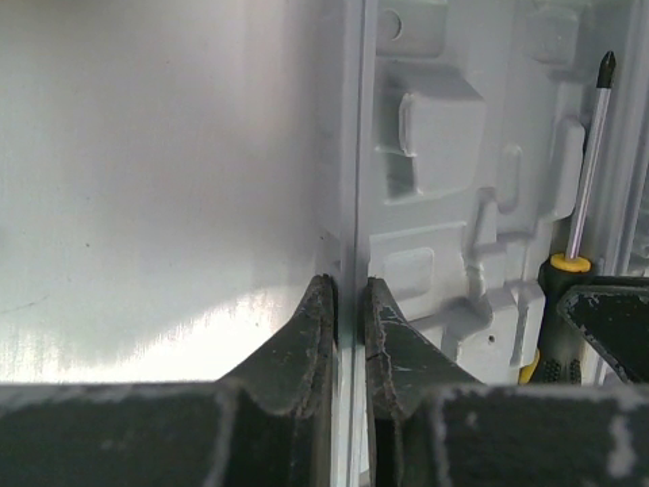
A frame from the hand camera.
- Can you estimate how far the surface at (465, 68) is from the surface at (75, 374) (inches)? Tell me briefly.
- They're about 5.4in apart.
- What's nearer the camera in this picture, the surface at (75, 374) or the surface at (66, 42)? Tell me briefly.
- The surface at (66, 42) is nearer the lens.
- Which sits in front relative to the camera, the surface at (46, 311) or the surface at (496, 195)? Tell me briefly.
- It's the surface at (46, 311).
